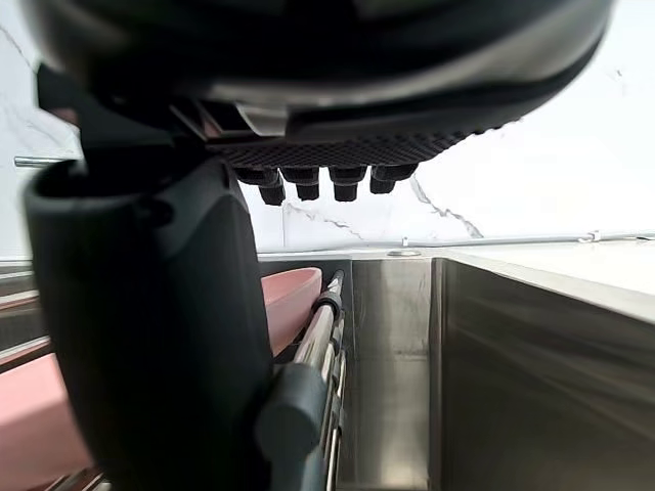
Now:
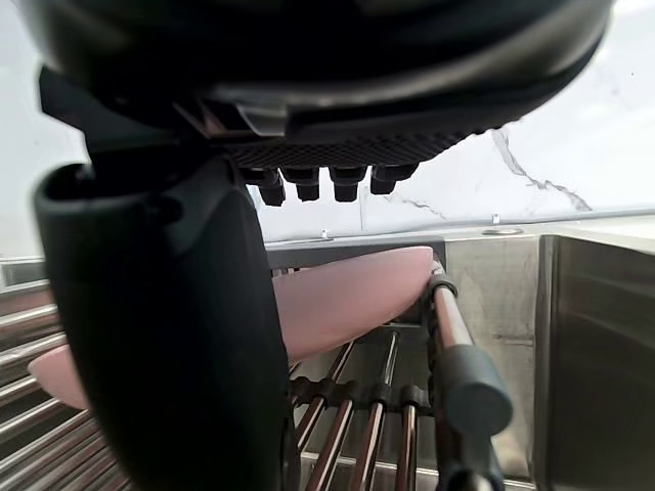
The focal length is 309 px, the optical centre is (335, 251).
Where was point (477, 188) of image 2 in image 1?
[390, 213]
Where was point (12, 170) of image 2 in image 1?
out of view
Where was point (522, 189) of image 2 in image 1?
[427, 216]
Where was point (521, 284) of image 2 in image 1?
[417, 303]
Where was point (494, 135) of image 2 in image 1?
hidden
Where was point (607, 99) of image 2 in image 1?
[496, 143]
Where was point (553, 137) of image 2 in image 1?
[452, 172]
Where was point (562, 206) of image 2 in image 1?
[459, 232]
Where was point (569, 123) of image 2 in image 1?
[465, 161]
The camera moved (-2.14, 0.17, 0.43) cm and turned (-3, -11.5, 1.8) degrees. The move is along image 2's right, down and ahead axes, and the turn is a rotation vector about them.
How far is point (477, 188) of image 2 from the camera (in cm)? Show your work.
In image 1: (390, 213)
Lens distortion: small
With the camera's turn undone = (390, 213) rotated by (3, 11.5, -1.8) degrees = (456, 191)
Shift in x = 456 - 477 = -21 px
Pixels from centre = 456 - 335 = 121 px
Depth = (focal length * move right - pixels from centre * move ahead) / shift = (309 * (-2.14) - 121 * 0.43) / (-21) = (-661.26 - 52.03) / (-21) = -713.29 / (-21) = 34.0 cm
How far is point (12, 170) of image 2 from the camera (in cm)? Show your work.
In image 1: out of view, so can't triangulate
Depth by eye ~ 55.6 cm
